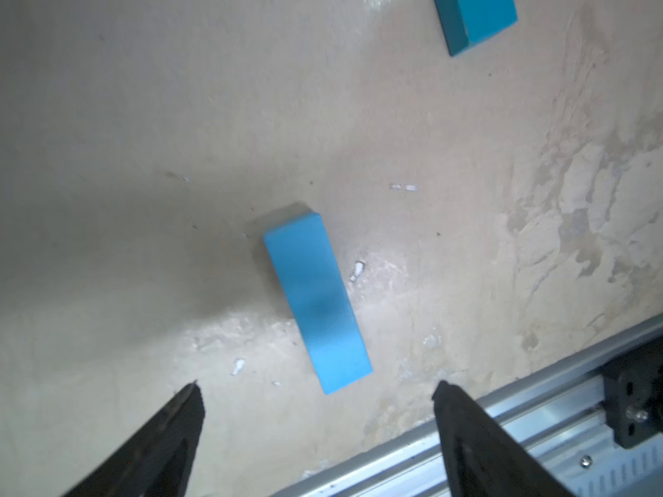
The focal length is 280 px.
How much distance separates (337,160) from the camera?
0.456 feet

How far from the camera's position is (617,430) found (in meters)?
0.210

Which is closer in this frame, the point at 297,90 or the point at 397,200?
the point at 297,90

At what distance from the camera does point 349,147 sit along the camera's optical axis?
0.456 ft

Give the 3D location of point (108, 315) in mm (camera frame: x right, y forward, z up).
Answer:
(-103, 129, -29)

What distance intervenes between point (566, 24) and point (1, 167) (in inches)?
11.08

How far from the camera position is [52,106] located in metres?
0.110

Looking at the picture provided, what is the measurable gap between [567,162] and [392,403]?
6.90 inches

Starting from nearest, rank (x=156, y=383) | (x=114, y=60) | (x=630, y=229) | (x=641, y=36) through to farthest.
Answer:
(x=114, y=60), (x=156, y=383), (x=641, y=36), (x=630, y=229)

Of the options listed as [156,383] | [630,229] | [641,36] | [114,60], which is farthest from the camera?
[630,229]

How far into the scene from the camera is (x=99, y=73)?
0.367 feet

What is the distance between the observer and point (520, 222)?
0.170m

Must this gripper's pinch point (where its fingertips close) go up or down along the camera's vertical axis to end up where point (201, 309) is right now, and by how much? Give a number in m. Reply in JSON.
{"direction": "up", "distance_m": 0.021}

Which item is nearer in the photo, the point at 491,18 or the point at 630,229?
the point at 491,18

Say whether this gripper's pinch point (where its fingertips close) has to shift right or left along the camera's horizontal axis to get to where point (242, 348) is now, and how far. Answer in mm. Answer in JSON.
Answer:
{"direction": "left", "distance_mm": 46}

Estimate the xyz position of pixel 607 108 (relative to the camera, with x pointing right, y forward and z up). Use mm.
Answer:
(169, 169, 80)

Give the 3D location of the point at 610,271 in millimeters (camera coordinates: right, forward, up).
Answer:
(193, 194, -14)

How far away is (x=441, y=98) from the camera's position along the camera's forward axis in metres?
0.145

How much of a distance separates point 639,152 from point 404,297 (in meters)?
0.181

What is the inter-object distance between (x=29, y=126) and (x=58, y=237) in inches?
1.68

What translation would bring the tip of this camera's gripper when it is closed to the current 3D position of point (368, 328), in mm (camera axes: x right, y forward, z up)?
(21, 64, 6)

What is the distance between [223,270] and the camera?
13.7 cm

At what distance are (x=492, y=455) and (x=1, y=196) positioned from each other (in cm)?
19.2

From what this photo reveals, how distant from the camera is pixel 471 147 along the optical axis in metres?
0.154

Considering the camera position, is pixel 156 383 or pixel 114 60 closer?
pixel 114 60

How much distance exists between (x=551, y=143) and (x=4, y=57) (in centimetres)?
26.4

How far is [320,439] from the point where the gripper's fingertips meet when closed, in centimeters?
9.1
